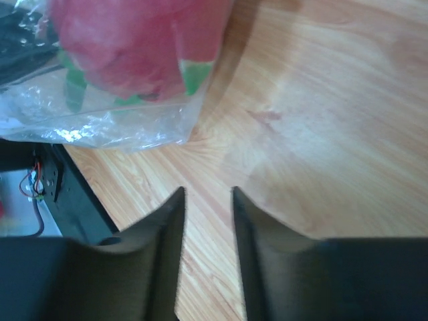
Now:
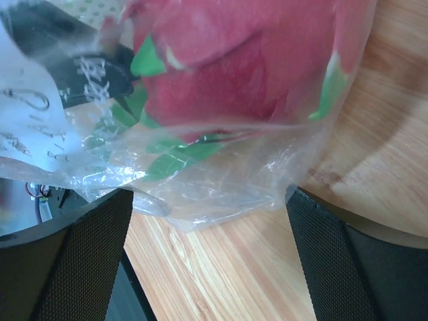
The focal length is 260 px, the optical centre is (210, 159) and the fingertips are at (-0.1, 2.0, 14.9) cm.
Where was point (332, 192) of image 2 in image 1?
[272, 129]
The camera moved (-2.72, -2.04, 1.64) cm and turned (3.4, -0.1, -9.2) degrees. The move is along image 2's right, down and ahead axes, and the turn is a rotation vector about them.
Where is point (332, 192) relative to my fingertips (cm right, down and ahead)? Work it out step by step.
Same point in image 1: (272, 129)
Lens distortion: small
With the camera's turn undone = (272, 129) rotated by (-3.4, 0.1, 9.2) degrees = (275, 155)
Parallax in x = 275 - 332 = -57 px
Pixels from centre = 275 - 210 = 65 px
Depth = (focal length × move right - pixels from centre × move ahead) / parallax = (260 × (-2.72) - 65 × 1.64) / (-57) = (-707.2 - 106.6) / (-57) = -813.8 / (-57) = 14.3 cm
Right of the camera = (x - centre x) × depth / focal length = (332 - 210) × 14.3 / 260 = 6.7 cm
Down from the camera = (y - centre y) × depth / focal length = (192 - 159) × 14.3 / 260 = 1.8 cm
Offset = (right, down, depth) - fingertips = (6.7, 1.8, 14.3) - (-0.1, 2.0, 14.9) = (6.8, -0.2, -0.6) cm
Would the fingertips close on that exact spot? no
